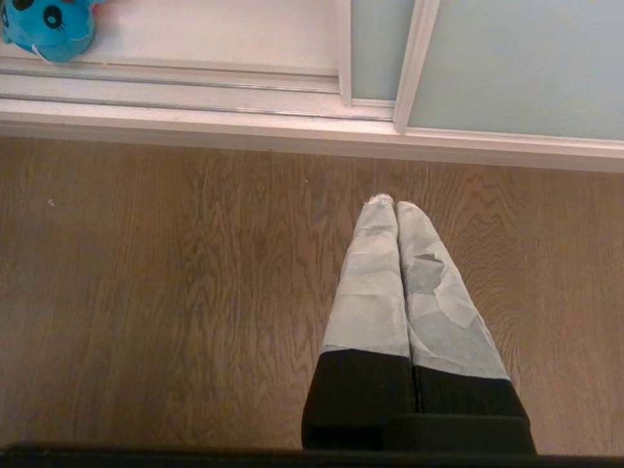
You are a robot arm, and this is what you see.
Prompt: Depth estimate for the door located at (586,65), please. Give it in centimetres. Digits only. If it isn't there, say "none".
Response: 45.4

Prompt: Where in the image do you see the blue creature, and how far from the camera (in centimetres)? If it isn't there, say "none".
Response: (50,26), 61.5 centimetres

